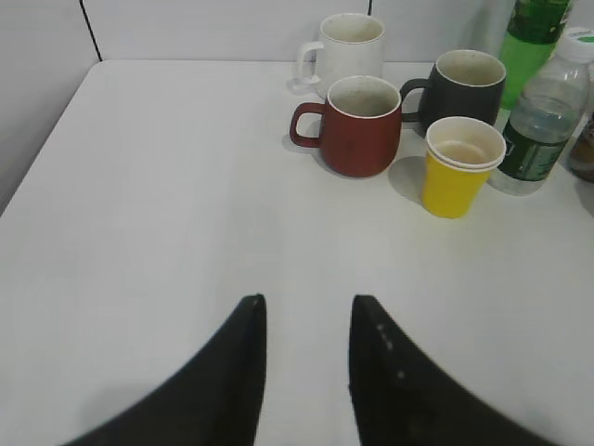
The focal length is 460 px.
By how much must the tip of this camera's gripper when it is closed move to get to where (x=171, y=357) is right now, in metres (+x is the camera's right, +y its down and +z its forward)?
(-0.102, 0.083, 0.242)

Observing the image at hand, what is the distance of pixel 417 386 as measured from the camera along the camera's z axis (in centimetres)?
7.7

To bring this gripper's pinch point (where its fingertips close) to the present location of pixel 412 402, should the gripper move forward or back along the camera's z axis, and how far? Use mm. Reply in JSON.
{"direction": "back", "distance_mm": 48}

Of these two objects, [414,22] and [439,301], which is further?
[414,22]

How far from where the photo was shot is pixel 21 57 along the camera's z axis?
56.8cm

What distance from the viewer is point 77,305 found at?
0.39 meters

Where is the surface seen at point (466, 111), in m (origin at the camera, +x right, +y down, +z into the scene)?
(0.185, -0.104, 0.501)

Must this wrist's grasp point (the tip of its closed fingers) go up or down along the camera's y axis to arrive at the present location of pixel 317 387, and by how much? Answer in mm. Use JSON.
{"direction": "down", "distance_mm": 101}

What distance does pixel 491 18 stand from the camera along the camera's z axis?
636mm

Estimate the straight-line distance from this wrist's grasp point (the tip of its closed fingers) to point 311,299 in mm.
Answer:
283

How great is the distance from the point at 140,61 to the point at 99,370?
0.47 metres

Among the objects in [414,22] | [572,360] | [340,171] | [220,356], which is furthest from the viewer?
[414,22]

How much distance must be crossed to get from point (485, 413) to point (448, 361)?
318 millimetres

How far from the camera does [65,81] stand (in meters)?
0.64

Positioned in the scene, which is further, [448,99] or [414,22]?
[414,22]

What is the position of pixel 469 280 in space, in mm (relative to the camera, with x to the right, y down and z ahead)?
(155, 65, 414)

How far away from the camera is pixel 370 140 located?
1.466 feet

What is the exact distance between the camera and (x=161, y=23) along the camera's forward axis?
0.64m

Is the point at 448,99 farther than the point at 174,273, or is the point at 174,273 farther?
the point at 448,99

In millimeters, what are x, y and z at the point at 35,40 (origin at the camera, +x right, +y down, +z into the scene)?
(-329, -210, 579)

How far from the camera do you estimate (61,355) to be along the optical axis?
14.26 inches

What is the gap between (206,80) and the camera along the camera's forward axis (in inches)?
25.39

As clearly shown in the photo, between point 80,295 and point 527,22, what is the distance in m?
0.55

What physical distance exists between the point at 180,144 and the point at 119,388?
29.1 centimetres

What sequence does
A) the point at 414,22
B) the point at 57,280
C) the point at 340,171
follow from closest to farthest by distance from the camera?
the point at 57,280 < the point at 340,171 < the point at 414,22

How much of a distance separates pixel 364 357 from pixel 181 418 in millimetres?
44
